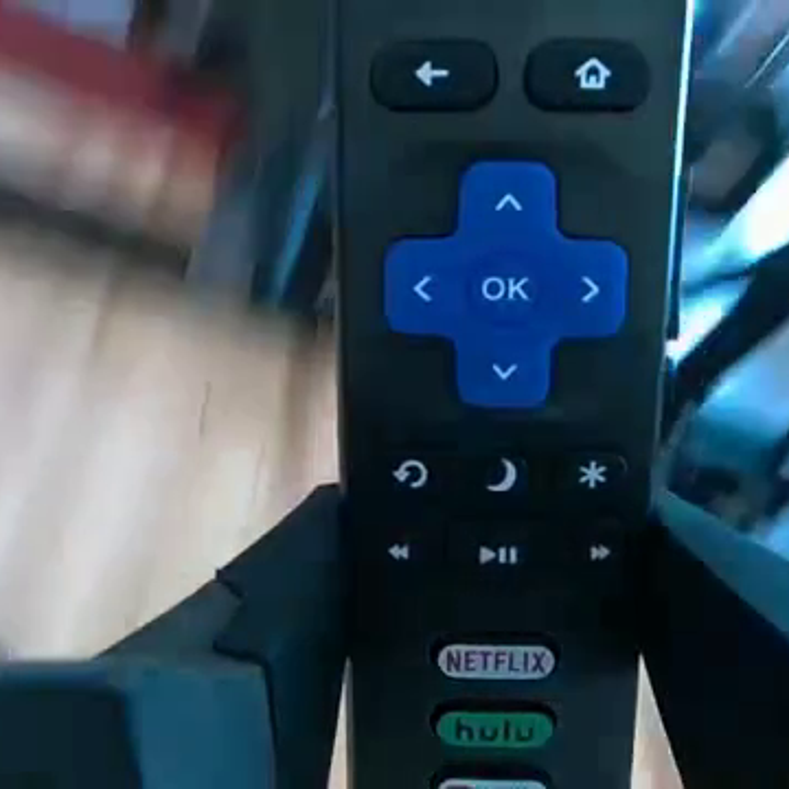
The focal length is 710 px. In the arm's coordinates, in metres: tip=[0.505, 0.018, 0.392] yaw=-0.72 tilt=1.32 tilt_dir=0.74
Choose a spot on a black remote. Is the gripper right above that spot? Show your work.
Black remote: pixel (507, 329)
Where the gripper would land: (493, 523)
Error right in the image ≈ -0.015 m
Error up in the image ≈ -0.007 m (measured in the arm's xy plane; from this camera angle, the point appears above the landing spot)
Image right, in the arm's axes = (cos(yaw), sin(yaw)) = (cos(-0.72), sin(-0.72)) = (0.752, -0.659)
Image up, in the arm's axes = (-sin(yaw), cos(yaw)) = (0.659, 0.752)
Move = error right × image right + error up × image up = -0.015 × (0.752, -0.659) + (-0.007) × (0.659, 0.752) = (-0.016, 0.005) m
Goal = tip + move = (0.505, 0.018) + (-0.016, 0.005) = (0.489, 0.023) m
Distance to move = √((-0.016)² + 0.005²) = 0.017 m
Lined up (within 0.02 m)? 0.017 < 0.02, so yes
